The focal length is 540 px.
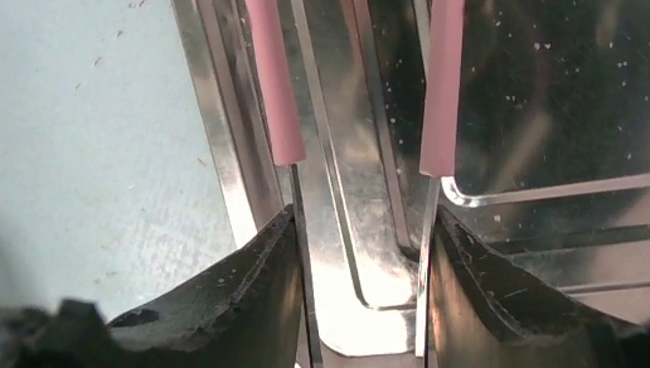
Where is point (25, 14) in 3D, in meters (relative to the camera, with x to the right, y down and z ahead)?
(-0.118, -0.067, 0.218)

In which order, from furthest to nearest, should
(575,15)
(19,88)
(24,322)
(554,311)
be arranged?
(19,88), (575,15), (554,311), (24,322)

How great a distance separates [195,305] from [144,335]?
0.017 meters

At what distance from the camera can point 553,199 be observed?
0.203 meters

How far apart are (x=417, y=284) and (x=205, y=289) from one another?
150 mm

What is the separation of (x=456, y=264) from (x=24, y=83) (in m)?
0.205

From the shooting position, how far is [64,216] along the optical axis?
249 millimetres

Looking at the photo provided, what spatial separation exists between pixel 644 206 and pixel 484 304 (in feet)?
0.504

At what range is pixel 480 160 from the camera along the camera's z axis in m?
0.203

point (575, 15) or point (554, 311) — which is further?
point (575, 15)

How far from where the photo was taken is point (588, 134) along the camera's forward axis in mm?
192

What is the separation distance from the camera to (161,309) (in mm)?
82

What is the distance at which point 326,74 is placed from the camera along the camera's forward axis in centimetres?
20.3

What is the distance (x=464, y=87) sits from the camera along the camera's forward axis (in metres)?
0.194

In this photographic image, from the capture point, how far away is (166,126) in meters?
0.224

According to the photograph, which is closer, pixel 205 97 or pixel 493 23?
pixel 493 23

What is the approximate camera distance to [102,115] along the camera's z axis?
0.228 metres

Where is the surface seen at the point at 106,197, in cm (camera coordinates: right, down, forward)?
(-9.3, 0.5, 24.1)

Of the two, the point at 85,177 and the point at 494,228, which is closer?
the point at 494,228

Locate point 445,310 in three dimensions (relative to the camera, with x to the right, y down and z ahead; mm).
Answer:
(23, 24, 105)

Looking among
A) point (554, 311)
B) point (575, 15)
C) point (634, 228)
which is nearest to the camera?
point (554, 311)

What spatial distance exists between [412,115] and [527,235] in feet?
0.217
